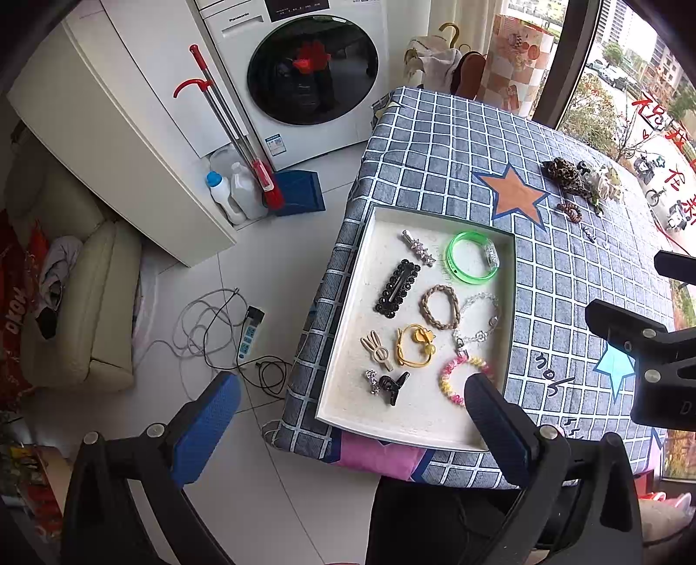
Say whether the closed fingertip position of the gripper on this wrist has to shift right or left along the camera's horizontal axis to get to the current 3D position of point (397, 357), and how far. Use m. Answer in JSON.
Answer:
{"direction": "right", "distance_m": 0.057}

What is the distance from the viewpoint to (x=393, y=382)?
0.30 metres

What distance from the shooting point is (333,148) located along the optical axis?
3.717ft

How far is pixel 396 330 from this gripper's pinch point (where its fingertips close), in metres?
0.21

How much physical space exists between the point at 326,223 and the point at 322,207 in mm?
75

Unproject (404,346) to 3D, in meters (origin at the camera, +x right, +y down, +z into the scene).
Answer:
(0.067, 0.061, 0.326)

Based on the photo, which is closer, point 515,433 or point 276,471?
point 515,433

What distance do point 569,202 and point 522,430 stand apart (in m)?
0.53

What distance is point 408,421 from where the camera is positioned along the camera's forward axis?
298mm

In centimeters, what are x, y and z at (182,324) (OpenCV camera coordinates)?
(-73.2, 11.8, 99.8)

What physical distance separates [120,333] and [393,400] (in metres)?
1.10

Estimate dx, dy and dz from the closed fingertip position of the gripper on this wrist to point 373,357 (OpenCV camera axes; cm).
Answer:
(2.9, 4.0, 19.5)

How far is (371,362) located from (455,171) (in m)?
0.35

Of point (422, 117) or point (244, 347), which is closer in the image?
point (422, 117)

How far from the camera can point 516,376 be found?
0.974ft

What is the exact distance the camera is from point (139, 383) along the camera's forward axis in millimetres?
918

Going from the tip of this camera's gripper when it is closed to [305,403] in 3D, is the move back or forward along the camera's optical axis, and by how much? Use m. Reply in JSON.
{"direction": "forward", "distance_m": 0.187}

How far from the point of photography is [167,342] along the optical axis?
0.98 m

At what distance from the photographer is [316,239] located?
3.445 feet

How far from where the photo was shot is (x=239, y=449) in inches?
32.23

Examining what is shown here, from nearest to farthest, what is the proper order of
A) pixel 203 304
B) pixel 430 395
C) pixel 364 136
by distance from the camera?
pixel 430 395 → pixel 203 304 → pixel 364 136

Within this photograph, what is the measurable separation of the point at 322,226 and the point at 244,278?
0.38m

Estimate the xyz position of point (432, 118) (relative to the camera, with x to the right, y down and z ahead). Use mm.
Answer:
(176, -384, 467)

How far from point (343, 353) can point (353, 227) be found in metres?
0.18

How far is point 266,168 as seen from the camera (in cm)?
95.0

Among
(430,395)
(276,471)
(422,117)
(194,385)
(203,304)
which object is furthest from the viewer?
(203,304)

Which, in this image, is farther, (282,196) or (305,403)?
(282,196)
